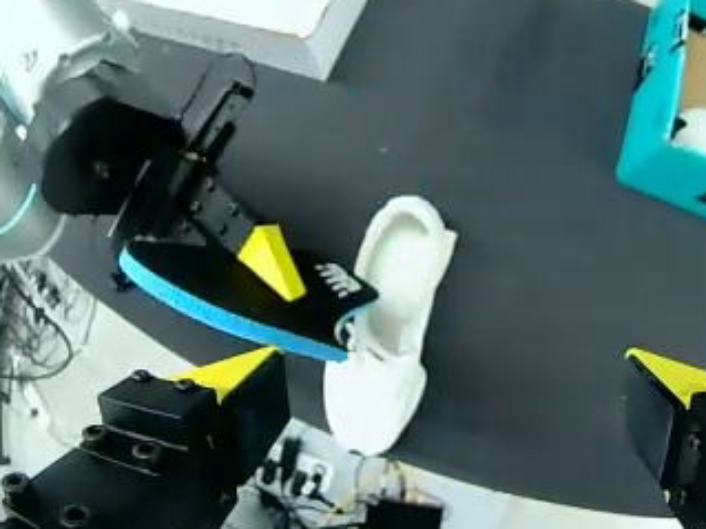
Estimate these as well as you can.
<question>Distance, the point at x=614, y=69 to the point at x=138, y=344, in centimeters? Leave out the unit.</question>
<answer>152.7</answer>
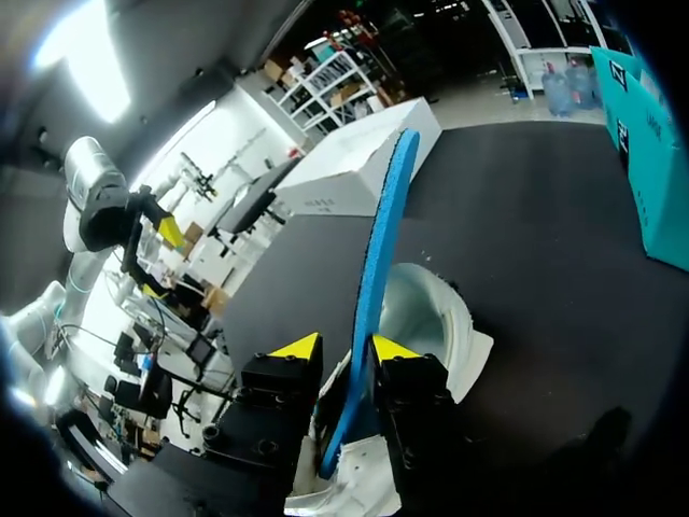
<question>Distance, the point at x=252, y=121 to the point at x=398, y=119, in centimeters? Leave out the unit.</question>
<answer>480.4</answer>
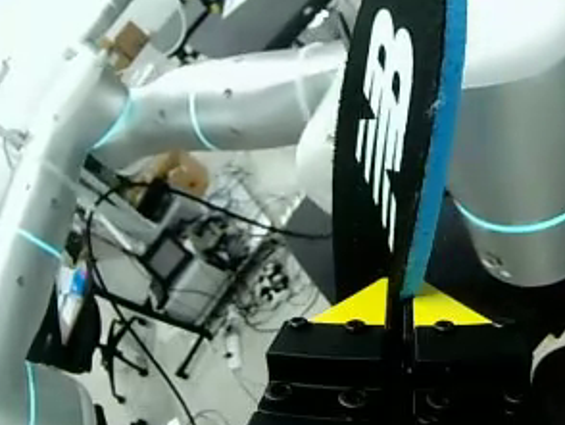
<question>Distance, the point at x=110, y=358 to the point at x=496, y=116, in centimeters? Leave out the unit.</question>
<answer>310.3</answer>
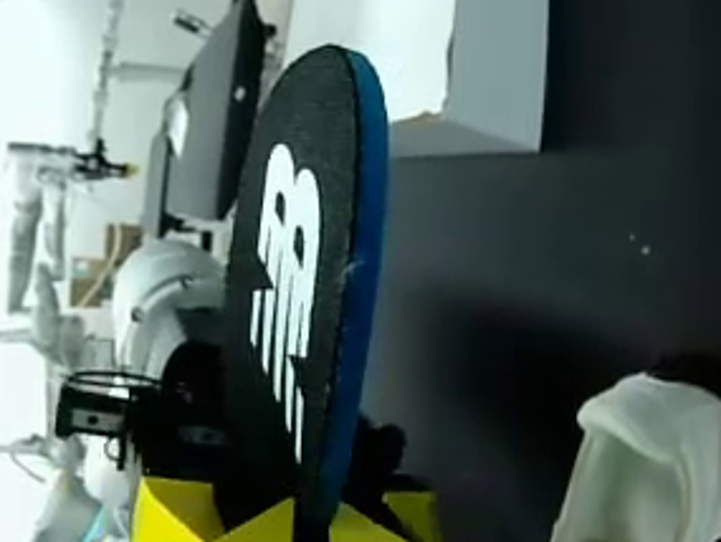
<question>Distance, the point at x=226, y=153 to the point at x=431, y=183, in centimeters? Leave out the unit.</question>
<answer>106.7</answer>
